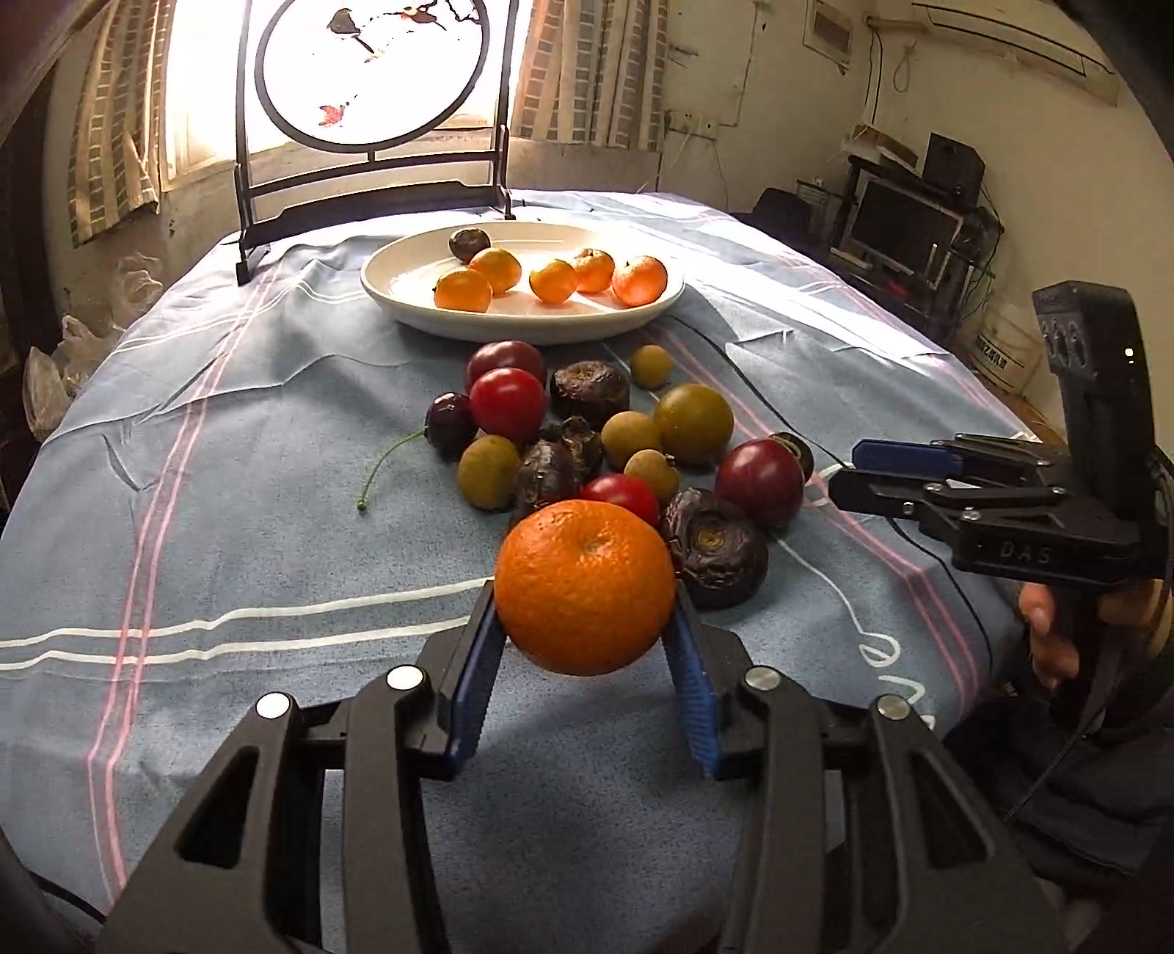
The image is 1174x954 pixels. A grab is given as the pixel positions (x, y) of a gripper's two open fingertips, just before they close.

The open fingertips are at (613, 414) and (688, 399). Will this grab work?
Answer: No

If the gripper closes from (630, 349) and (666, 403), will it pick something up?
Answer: No

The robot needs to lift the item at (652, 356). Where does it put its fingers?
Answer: [[614, 378], [682, 368]]

